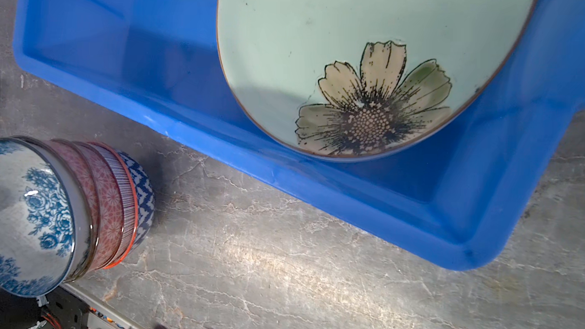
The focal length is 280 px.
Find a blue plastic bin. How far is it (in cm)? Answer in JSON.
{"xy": [166, 91], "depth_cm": 29.1}
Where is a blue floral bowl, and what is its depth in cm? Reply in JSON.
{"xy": [23, 216], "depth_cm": 25.5}
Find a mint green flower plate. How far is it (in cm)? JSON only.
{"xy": [362, 26], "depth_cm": 19.3}
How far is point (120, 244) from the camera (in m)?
0.246
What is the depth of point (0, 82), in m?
0.415
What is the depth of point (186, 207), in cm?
30.1
